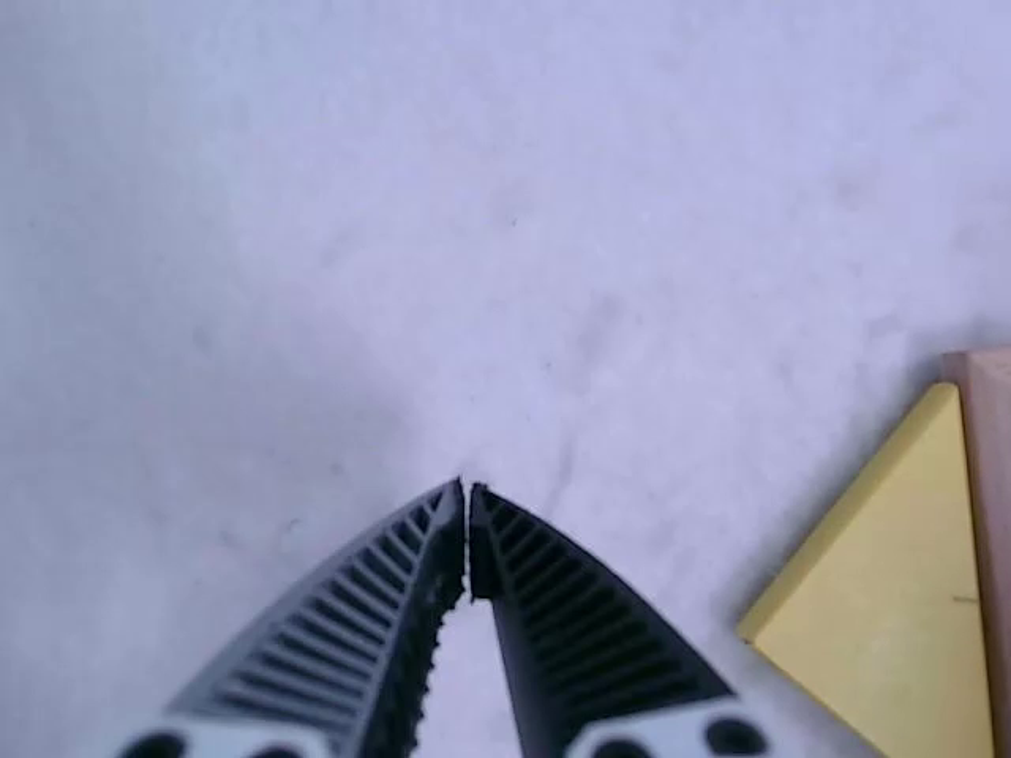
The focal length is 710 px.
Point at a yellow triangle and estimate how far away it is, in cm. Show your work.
Pixel: (901, 600)
Endpoints: (764, 588), (977, 569)
Apparent span = sqrt((977 - 764)**2 + (588 - 569)**2) = 214 px
Actual span ~ 4.4 cm
Depth = focal length * actual span / apparent span = 710 * 4.4 / 214 = 14.6 cm
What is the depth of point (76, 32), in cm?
15.8
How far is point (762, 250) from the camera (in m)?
0.16
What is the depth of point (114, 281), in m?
0.16
